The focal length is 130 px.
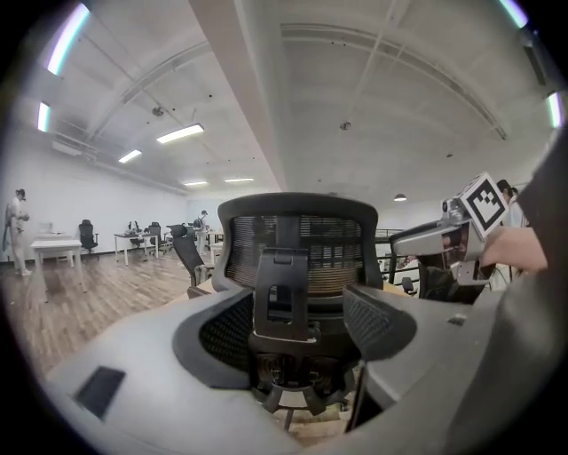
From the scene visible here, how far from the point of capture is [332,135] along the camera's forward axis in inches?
114.82

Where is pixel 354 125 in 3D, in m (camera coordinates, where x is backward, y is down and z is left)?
(-2.465, -2.293, -1.500)

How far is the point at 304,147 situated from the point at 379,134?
6.659 feet

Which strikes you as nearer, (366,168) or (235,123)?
(235,123)

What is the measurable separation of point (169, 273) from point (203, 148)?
364.0cm

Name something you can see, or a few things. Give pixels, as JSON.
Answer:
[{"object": "backrest", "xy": [297, 239]}]

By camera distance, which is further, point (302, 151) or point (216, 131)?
point (302, 151)

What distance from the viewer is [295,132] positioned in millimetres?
2934

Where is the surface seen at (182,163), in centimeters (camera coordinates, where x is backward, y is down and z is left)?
(-395.5, -234.5, 399.5)

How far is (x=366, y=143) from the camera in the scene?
117.37 inches

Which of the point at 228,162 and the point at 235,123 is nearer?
the point at 235,123

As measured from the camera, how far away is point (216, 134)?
287.5 centimetres

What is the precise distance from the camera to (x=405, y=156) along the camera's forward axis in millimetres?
3084

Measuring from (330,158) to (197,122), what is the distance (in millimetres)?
3863

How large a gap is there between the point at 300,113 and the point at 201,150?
3.241 m

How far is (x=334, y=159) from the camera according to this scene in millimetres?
3968

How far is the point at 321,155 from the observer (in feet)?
12.479

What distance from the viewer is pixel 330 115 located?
2265 mm
